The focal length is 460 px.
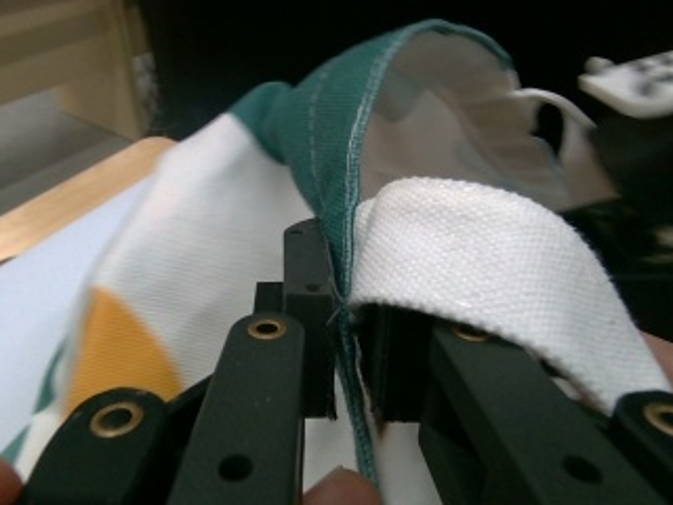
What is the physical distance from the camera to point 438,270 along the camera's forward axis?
0.084 meters

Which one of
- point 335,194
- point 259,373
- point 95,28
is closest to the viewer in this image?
point 259,373

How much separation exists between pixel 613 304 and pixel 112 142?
6.788ft

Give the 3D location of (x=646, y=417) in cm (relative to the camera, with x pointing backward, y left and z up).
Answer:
(-6.1, -3.9, -2.1)

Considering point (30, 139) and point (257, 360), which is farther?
point (30, 139)

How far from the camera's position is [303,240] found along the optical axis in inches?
4.14

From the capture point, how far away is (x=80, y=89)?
1.851 m

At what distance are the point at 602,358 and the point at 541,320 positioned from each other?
13 millimetres

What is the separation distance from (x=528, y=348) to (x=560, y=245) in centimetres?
2.2

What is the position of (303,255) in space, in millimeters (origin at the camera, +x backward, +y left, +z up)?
(-97, 7, -1)

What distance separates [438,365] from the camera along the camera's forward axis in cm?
7.5

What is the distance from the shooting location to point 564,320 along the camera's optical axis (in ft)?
0.261

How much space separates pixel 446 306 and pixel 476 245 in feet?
0.045

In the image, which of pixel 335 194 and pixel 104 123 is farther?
pixel 104 123

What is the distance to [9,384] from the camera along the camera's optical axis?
0.274 meters

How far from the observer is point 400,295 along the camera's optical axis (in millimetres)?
82

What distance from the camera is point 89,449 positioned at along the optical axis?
0.052 m

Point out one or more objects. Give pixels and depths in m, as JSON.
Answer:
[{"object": "white strap", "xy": [491, 257], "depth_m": 0.083}]
